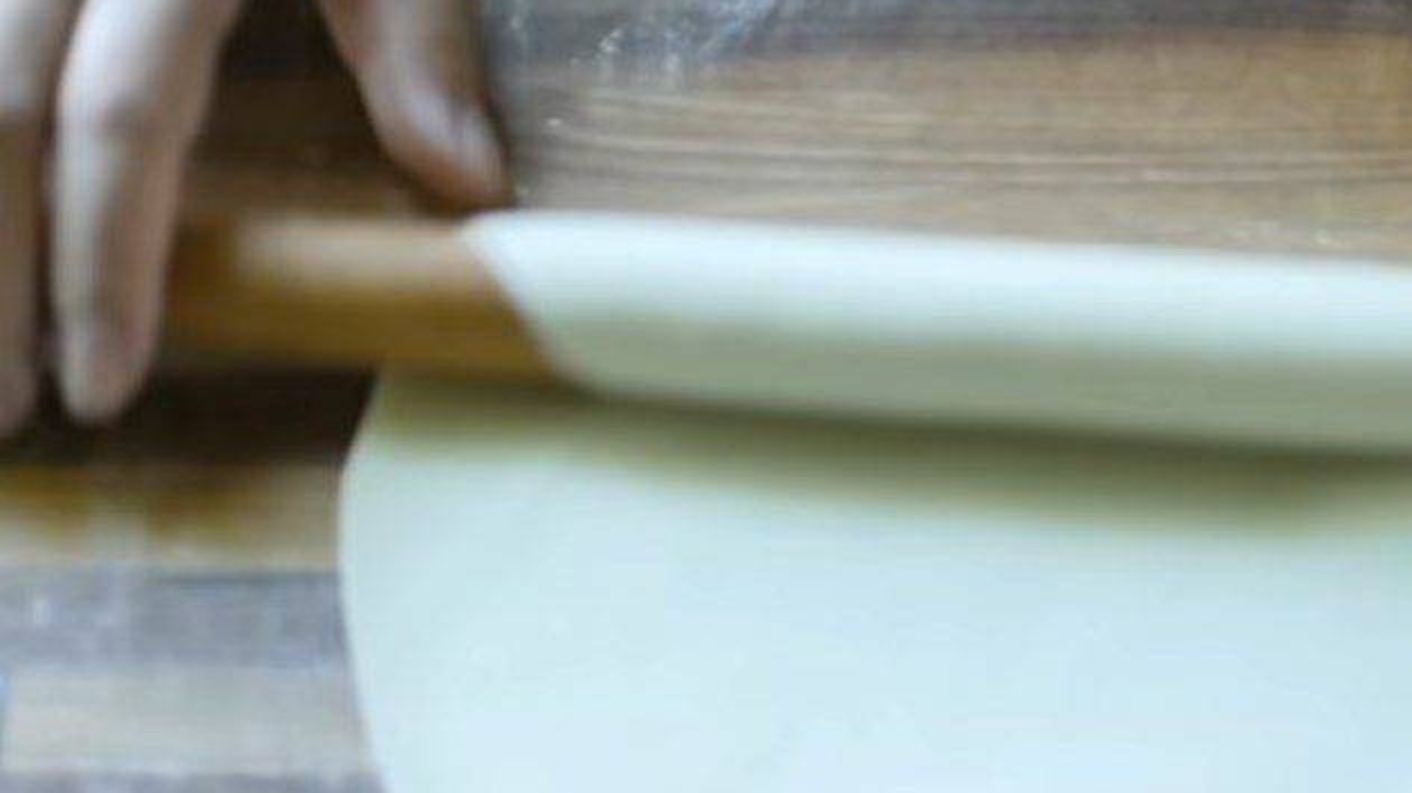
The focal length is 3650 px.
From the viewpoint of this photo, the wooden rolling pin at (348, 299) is 61 centimeters away.
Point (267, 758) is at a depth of 60 centimeters.
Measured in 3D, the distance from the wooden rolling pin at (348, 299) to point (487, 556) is 5 centimeters.
